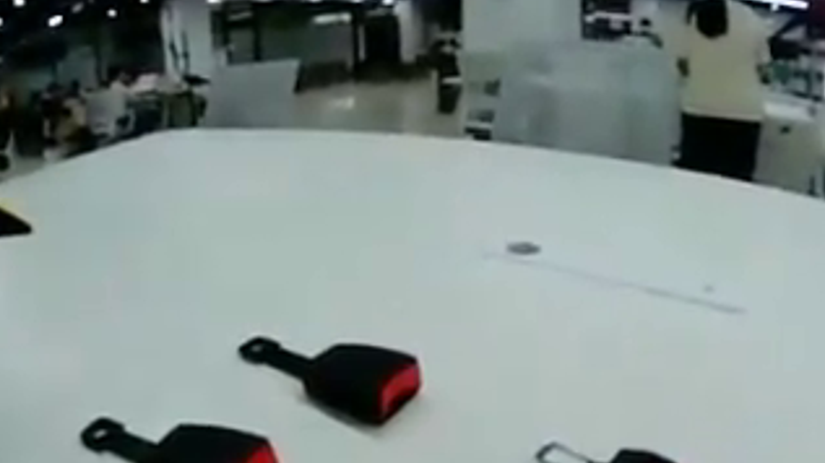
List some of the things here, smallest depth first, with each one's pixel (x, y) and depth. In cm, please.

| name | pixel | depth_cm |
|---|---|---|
| black red seat belt buckle | [370, 386] | 34.1 |
| gray chair | [651, 74] | 111.5 |
| gray chair | [573, 94] | 122.7 |
| gray chair | [264, 94] | 167.6 |
| gray chair | [108, 115] | 522.2 |

